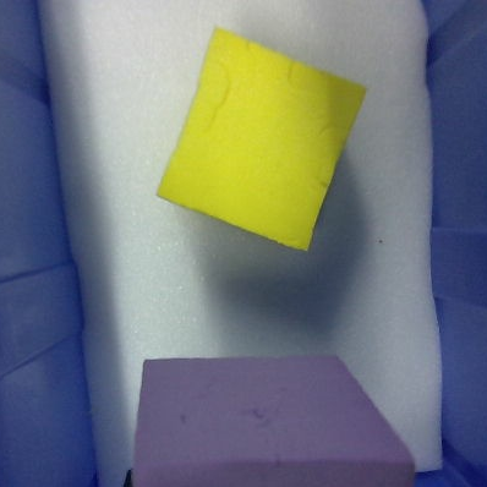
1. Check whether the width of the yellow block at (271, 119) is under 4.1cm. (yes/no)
no
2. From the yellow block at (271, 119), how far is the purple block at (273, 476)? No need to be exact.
13cm
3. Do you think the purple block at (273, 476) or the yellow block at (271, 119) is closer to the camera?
the purple block
